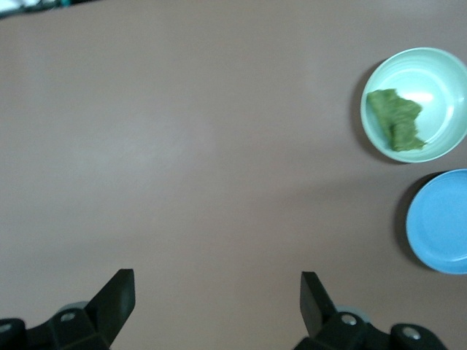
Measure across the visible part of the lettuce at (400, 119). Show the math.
Real span: about 12.1 cm
Edge pixels: (385, 89), (416, 148)
Span in pixels = sqrt((416 - 385)^2 + (148 - 89)^2) = 67 px
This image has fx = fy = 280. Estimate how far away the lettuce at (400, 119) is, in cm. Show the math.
Distance from the camera = focal length * real span / span in pixels = 280 * 12.1 / 67 = 50.6 cm
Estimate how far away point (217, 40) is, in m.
0.516
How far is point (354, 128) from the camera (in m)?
0.527
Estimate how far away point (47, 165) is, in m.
0.548
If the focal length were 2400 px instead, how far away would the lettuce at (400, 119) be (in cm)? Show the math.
Distance from the camera = focal length * real span / span in pixels = 2400 * 12.1 / 67 = 433.4 cm
